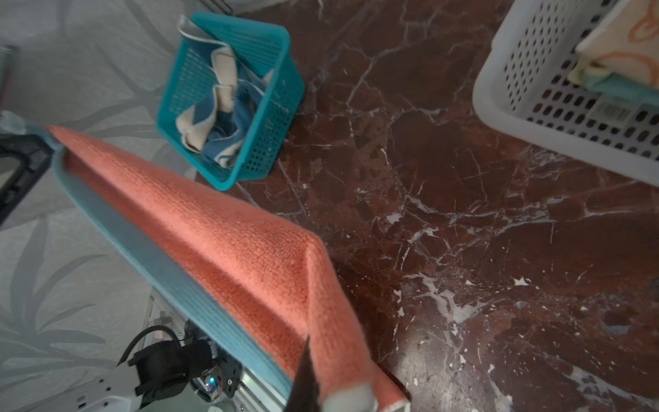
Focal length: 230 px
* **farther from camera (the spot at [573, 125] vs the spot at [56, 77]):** The spot at [56, 77]
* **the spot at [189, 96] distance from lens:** 22.2 inches
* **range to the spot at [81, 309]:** 22.7 inches
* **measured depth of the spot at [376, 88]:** 14.8 inches
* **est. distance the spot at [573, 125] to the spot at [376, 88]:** 9.6 inches
